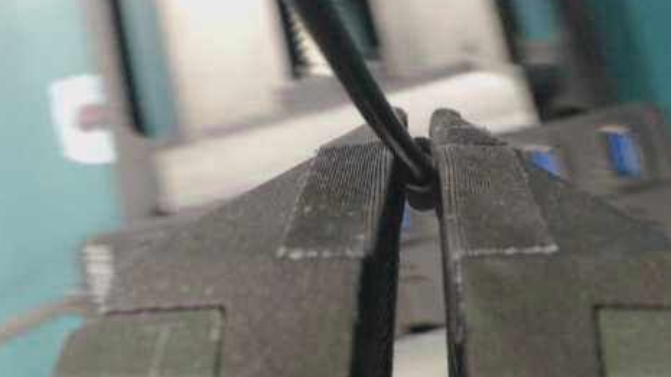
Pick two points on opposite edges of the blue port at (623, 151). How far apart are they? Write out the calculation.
Real span ≈ 1.4 cm
Edge pixels: (615, 126), (632, 176)
Span in pixels = √((632 - 615)² + (176 - 126)²) = 53 px
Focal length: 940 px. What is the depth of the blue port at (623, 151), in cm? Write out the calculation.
Distance = focal length × real span / span in pixels = 940 × 1.4 / 53 = 24.8 cm
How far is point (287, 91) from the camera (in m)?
0.26
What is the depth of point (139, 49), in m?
0.32
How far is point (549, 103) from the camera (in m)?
0.29
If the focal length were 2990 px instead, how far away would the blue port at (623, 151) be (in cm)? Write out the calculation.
Distance = focal length × real span / span in pixels = 2990 × 1.4 / 53 = 79.0 cm
